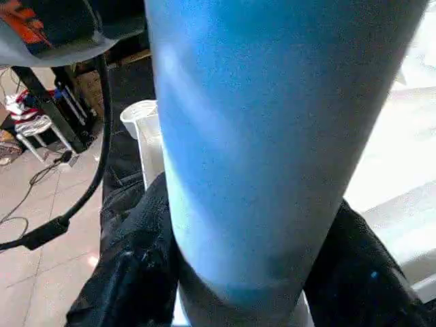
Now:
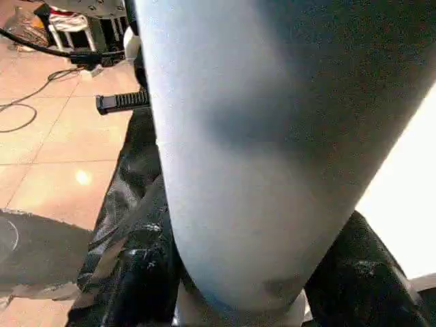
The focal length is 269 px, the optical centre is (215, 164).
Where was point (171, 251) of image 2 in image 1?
on the gripper
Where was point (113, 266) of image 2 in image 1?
on the gripper
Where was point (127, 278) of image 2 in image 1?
on the gripper
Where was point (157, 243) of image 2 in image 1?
on the gripper
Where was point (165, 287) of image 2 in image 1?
on the gripper
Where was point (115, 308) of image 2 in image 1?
on the gripper
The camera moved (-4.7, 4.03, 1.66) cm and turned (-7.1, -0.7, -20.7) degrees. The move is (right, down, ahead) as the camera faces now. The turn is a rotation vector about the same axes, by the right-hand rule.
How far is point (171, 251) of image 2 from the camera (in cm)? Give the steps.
Match in image 1: it moves with the camera, so can't triangulate
Estimated depth ≈ 7.3 cm
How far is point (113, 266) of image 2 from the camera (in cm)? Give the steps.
Match in image 1: it moves with the camera, so can't triangulate
Estimated depth ≈ 6.3 cm
